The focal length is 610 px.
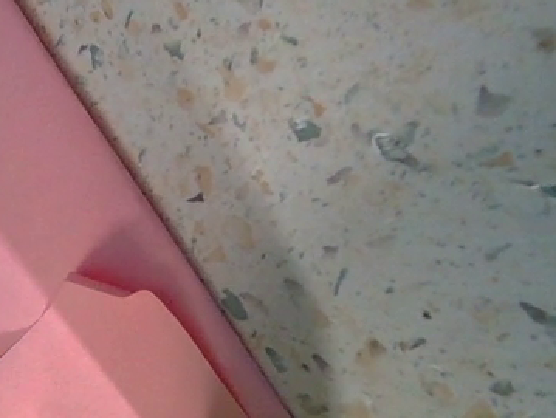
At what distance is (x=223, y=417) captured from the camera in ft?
0.28

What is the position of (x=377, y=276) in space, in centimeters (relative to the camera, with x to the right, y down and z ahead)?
(1.1, 0.8, 7.2)

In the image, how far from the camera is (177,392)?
0.300ft

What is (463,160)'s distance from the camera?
65 mm

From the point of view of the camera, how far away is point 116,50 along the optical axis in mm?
92

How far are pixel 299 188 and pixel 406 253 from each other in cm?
1.5

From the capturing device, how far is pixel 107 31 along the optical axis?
92 millimetres

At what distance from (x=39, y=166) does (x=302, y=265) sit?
56 millimetres

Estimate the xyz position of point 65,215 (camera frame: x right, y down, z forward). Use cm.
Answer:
(-3.7, 0.1, 10.3)

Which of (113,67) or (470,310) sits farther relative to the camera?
(113,67)

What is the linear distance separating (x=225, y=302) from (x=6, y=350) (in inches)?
2.48

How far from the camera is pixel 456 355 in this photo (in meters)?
0.07

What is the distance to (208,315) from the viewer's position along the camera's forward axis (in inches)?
3.40

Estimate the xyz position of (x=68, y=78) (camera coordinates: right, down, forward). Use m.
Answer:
(-0.035, -0.022, 0.099)

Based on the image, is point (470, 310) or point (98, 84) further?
point (98, 84)

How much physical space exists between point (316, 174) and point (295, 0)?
0.02 metres

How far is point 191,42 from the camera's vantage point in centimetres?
8.3

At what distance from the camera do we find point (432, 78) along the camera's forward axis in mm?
66

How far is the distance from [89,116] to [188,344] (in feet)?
0.13

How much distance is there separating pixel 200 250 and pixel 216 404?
2.3cm

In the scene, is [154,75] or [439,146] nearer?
[439,146]
